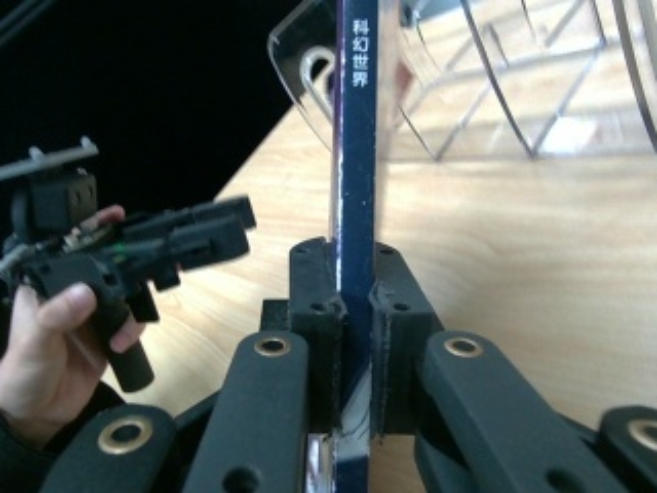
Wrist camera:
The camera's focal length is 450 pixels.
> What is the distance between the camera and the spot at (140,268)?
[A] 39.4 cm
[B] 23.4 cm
[B]
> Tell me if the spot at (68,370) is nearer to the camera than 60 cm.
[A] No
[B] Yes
[B]
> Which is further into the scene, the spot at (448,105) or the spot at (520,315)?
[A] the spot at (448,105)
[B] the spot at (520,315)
[A]
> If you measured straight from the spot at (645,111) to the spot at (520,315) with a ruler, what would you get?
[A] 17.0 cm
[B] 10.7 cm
[B]
